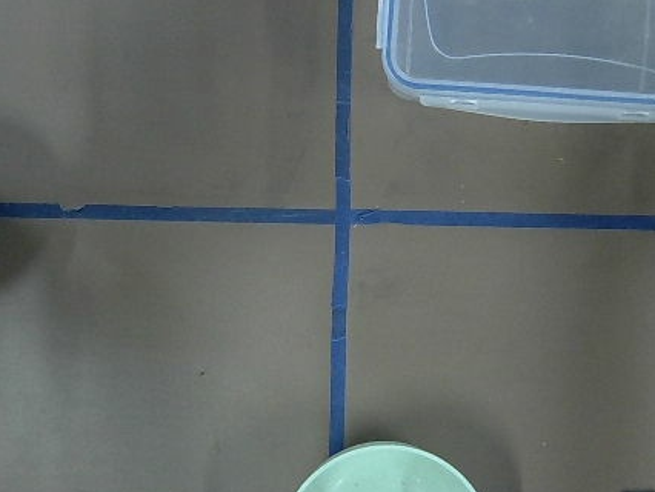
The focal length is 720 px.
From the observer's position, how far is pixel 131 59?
479 millimetres

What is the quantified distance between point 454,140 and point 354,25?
102mm

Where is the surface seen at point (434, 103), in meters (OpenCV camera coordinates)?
(0.063, -0.083, 0.419)

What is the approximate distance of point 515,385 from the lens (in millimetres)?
490

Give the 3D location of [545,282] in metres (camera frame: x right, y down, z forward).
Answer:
(0.149, 0.025, 0.487)

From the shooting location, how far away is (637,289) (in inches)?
19.20

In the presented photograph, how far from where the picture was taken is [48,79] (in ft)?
1.572

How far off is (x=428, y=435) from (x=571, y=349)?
0.378 ft

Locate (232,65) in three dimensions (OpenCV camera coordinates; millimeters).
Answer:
(-63, -120, 479)

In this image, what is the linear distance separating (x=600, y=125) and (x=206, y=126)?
0.266 metres

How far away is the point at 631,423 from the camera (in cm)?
49.2

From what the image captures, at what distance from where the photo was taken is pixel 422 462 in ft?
1.512

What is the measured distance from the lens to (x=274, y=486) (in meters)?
0.493

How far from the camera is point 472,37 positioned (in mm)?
428

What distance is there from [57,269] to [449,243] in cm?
26.5

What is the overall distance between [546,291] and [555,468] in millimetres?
124

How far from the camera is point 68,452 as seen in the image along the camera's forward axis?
19.31 inches
